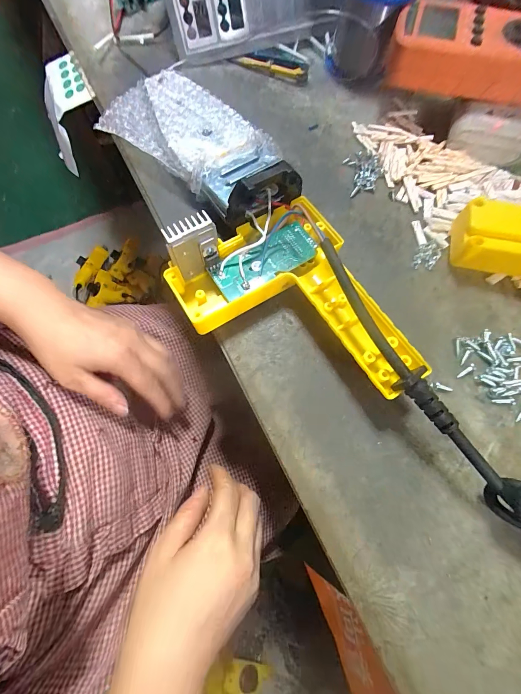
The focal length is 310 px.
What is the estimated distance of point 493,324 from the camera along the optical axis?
0.735ft

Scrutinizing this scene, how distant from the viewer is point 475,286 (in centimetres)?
23.6

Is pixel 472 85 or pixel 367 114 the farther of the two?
pixel 367 114

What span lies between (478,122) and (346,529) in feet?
1.11

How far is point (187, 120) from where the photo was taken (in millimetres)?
245

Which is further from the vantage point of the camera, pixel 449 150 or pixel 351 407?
pixel 449 150

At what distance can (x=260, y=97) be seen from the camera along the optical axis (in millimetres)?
293

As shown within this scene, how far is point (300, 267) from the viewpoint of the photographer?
226 millimetres

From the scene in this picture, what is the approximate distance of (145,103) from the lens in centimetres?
26.3

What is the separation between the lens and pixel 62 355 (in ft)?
0.81

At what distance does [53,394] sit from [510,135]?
450mm

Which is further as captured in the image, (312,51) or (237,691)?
(237,691)

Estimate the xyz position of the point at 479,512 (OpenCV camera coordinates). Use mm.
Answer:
(131, 99, 183)

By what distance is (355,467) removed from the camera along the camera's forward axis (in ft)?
0.62

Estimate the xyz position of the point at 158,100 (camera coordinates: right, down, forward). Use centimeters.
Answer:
(-8.7, -21.2, 26.2)

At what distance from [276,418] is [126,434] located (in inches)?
7.06

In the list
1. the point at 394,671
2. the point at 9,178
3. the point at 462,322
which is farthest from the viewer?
the point at 9,178

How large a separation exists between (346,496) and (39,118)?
6.090 feet

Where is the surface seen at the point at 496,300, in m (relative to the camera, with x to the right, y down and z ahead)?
(0.178, -0.035, 0.230)

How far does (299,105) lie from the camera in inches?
11.78

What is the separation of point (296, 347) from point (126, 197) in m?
1.10

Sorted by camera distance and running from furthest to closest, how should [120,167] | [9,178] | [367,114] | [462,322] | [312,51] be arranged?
[9,178] → [120,167] → [312,51] → [367,114] → [462,322]
